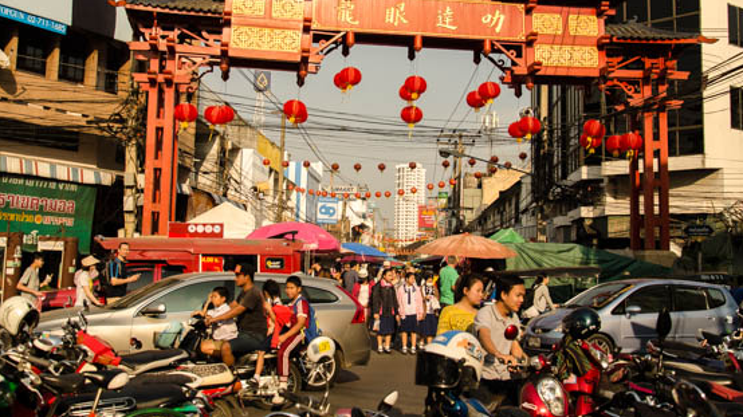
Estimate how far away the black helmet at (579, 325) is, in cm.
569.9
